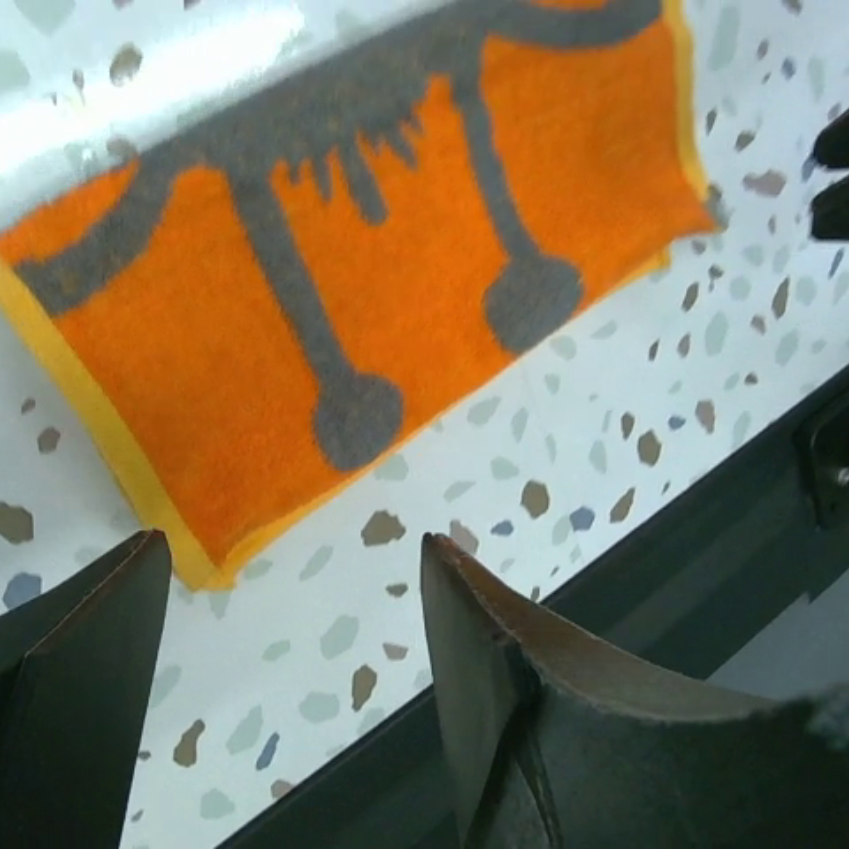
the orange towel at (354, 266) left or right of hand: Right.
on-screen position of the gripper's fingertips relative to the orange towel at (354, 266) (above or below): Below.
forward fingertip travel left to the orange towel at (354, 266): 0.114m.
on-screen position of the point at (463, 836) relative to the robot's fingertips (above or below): Below.
